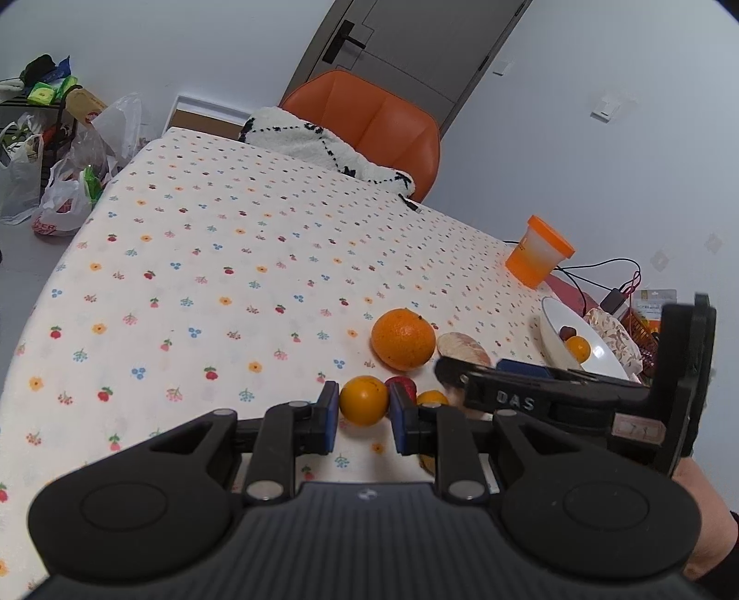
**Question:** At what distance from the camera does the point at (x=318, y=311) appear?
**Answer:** Estimated at 237 mm.

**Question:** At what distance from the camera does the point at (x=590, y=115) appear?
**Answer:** Estimated at 970 mm.

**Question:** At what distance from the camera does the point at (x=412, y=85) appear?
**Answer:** Estimated at 1471 mm.

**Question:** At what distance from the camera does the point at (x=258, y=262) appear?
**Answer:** Estimated at 242 mm.

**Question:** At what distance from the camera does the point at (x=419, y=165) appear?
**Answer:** Estimated at 886 mm.

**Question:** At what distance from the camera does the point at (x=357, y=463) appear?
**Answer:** Estimated at 163 mm.

